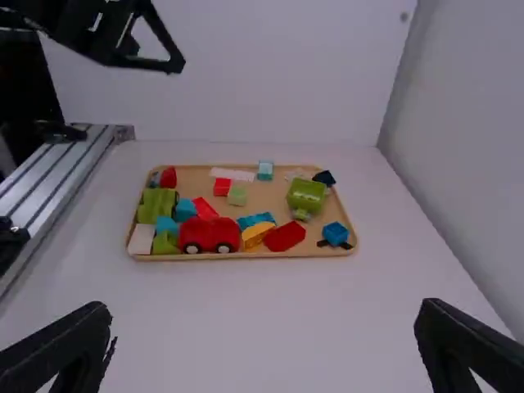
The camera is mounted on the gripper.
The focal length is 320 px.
- fingertip-to-yellow block distance: 41 centimetres
- the red car horizontal side vs hand: Left
